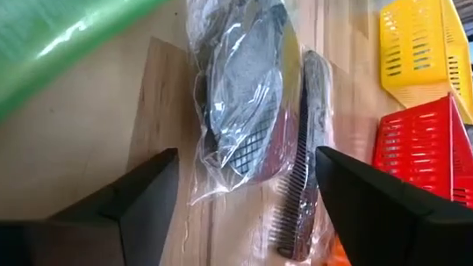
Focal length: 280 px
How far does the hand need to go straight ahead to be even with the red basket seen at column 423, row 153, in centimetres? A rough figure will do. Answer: 10 cm
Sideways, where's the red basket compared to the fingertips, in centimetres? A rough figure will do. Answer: 15 cm to the right
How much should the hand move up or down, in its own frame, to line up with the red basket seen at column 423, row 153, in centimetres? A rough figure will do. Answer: 6 cm down
